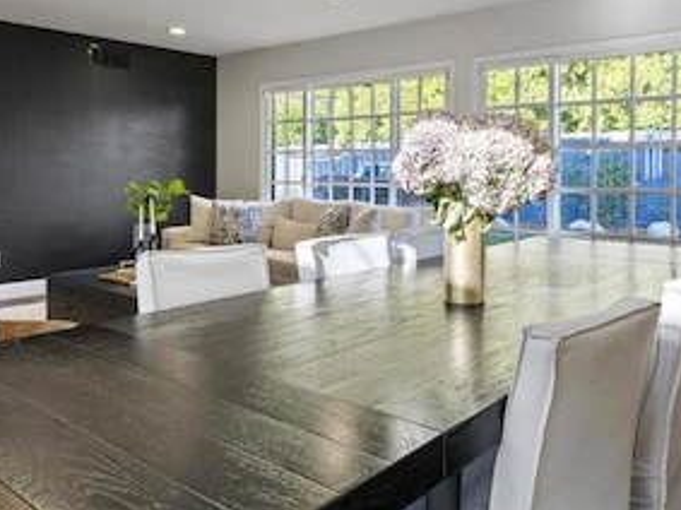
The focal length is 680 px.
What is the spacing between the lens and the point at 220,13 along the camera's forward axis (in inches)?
211

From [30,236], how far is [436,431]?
5.88m

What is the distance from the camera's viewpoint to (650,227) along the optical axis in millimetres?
4301

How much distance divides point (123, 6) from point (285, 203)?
203cm

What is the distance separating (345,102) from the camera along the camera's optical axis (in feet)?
20.5

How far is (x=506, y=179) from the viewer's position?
1.85 metres

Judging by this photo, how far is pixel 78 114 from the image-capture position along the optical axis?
6.41 meters

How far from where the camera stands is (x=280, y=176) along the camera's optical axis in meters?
6.96

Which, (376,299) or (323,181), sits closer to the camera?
(376,299)

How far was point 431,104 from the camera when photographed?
554 centimetres

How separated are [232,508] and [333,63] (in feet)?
18.6

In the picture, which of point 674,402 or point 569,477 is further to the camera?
point 674,402

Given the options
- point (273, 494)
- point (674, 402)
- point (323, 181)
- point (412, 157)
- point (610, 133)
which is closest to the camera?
point (273, 494)

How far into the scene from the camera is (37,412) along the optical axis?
1.21 meters

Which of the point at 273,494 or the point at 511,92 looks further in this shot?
the point at 511,92

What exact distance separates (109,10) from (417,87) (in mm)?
2497

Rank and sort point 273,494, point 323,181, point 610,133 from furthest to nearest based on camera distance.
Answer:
point 323,181 → point 610,133 → point 273,494

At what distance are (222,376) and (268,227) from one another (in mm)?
4626

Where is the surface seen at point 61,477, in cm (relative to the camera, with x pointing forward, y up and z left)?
(96, -28, 35)

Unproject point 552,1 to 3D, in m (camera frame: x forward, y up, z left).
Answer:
(4.54, 1.80, -1.50)

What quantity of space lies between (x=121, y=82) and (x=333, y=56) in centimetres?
207

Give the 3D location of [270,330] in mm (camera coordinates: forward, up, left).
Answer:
(1709, -173, 158)

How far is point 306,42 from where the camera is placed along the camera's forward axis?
637 cm
